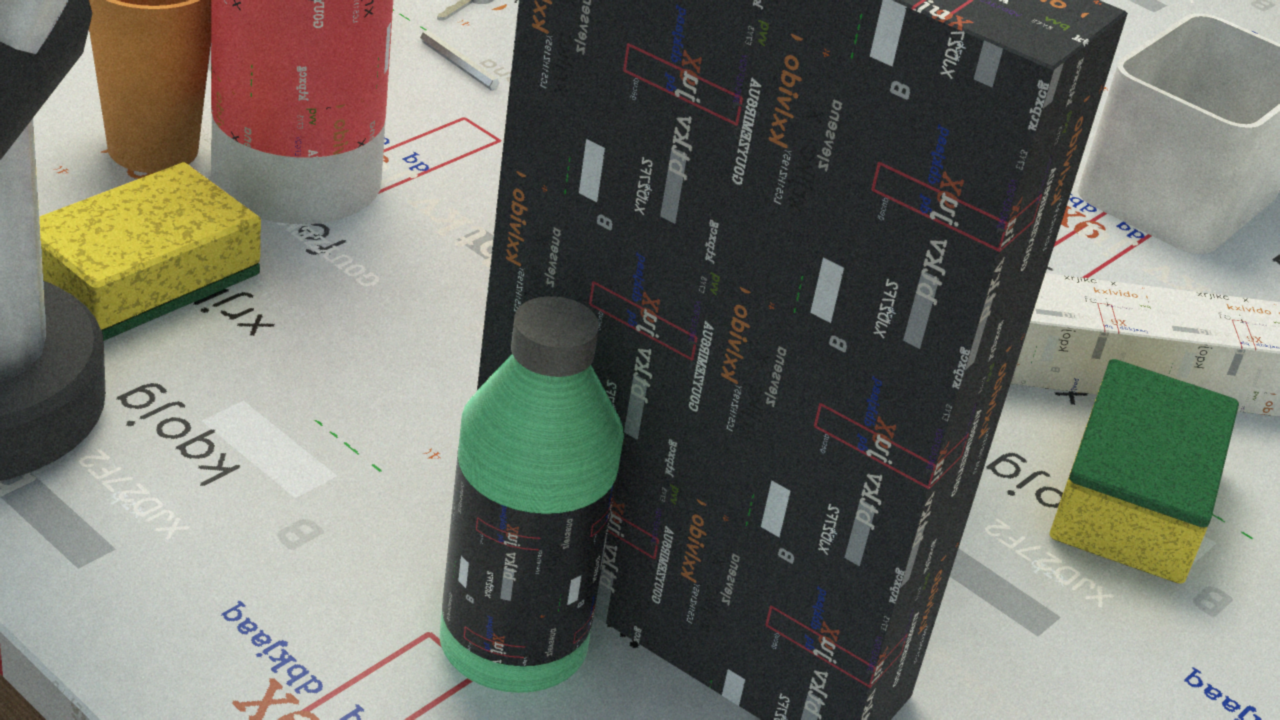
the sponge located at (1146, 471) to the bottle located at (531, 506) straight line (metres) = 0.30
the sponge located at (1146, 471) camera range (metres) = 0.87
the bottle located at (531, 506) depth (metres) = 0.72
